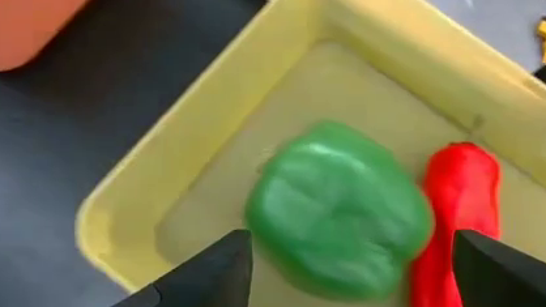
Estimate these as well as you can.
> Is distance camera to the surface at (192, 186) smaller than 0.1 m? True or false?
False
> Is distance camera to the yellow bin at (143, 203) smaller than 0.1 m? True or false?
False
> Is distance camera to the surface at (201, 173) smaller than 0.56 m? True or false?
True
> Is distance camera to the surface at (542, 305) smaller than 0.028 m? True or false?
False
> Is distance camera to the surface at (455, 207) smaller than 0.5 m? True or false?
True
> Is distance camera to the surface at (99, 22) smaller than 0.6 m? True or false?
True
